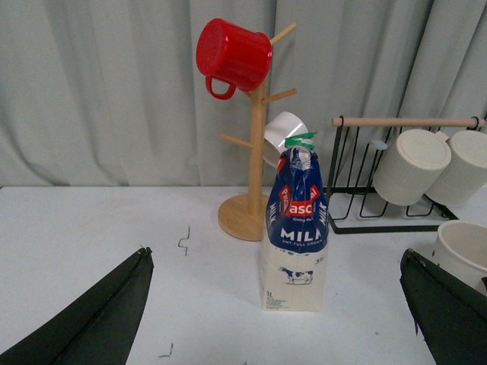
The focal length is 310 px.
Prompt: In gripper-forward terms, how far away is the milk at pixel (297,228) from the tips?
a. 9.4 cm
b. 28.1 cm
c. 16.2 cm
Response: c

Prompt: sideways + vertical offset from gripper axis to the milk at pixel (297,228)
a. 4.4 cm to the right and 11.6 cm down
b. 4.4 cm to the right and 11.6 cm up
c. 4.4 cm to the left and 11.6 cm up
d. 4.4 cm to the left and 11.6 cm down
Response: a

